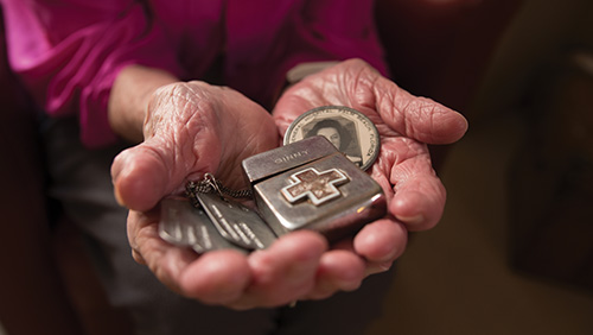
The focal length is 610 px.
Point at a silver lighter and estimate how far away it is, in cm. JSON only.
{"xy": [313, 189], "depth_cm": 23.1}
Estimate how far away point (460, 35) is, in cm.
33.1
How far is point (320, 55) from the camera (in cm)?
34.5
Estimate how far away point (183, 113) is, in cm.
24.4
